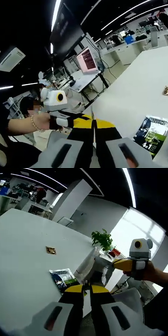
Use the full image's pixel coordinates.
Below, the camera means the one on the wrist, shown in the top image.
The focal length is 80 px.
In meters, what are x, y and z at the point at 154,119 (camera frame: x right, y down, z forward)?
(0.248, 0.131, 0.186)

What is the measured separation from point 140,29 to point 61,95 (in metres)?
6.105

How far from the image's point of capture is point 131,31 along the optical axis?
3.976 metres

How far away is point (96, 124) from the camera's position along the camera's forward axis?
92 millimetres

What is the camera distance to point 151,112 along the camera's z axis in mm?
218

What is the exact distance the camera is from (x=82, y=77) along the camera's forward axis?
2.885 feet

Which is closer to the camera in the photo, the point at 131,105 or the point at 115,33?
the point at 131,105

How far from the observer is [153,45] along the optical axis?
1.208m

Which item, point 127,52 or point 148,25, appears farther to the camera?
point 148,25

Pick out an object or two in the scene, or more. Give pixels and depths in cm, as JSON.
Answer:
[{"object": "flat packet", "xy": [152, 133], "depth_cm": 15.0}]

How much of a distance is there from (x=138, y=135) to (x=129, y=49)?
2713 millimetres

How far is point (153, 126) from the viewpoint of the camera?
16.9cm

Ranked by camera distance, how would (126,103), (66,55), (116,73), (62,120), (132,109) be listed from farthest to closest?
(116,73), (66,55), (126,103), (132,109), (62,120)

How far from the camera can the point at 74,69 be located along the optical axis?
574.4 centimetres

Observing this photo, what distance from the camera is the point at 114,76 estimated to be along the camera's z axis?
8.428ft

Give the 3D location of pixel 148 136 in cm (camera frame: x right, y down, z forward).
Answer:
(20.1, 17.3, 15.4)

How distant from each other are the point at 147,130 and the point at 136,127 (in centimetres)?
5.0

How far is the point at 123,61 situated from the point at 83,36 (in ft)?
8.988
